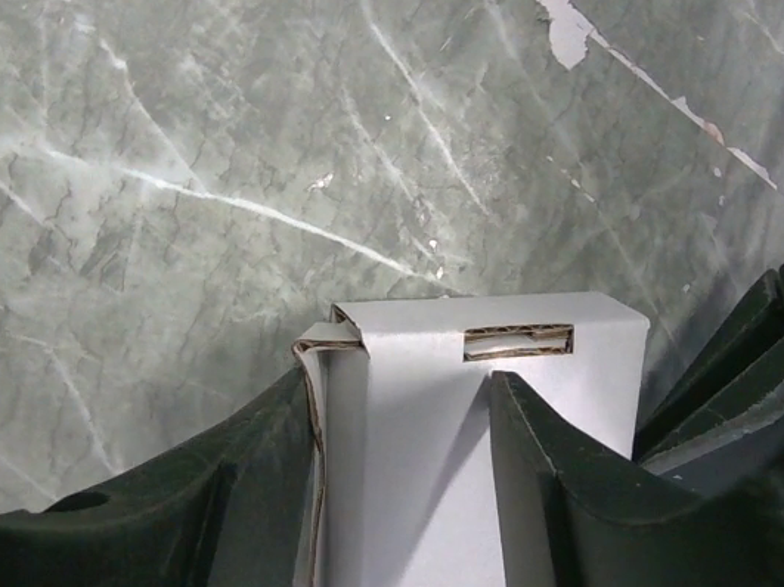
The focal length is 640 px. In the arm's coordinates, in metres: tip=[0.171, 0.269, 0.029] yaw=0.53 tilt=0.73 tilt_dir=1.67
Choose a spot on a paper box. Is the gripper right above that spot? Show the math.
Paper box: pixel (402, 357)
Where the gripper would land: (404, 386)
Gap right in the image ≈ -0.003 m
Gap up in the image ≈ 0.010 m
Image right, in the arm's axes = (cos(yaw), sin(yaw)) = (cos(0.53), sin(0.53)) = (0.863, 0.506)
Image up, in the arm's axes = (-sin(yaw), cos(yaw)) = (-0.506, 0.863)
Move = gap right × image right + gap up × image up = -0.003 × (0.863, 0.506) + 0.010 × (-0.506, 0.863) = (-0.008, 0.007) m
Goal = tip + move = (0.171, 0.269) + (-0.008, 0.007) = (0.163, 0.276) m
Distance to move = √((-0.008)² + 0.007²) = 0.011 m
Lined up (within 0.02 m)? 0.011 < 0.02, so yes
